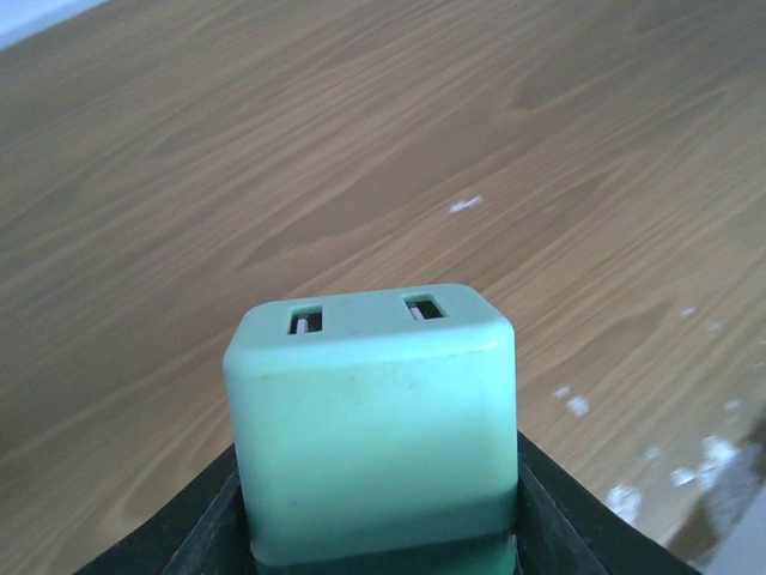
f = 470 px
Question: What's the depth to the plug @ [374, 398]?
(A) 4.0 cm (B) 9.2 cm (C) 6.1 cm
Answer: (C) 6.1 cm

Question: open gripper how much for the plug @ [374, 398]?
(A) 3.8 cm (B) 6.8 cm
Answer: (A) 3.8 cm

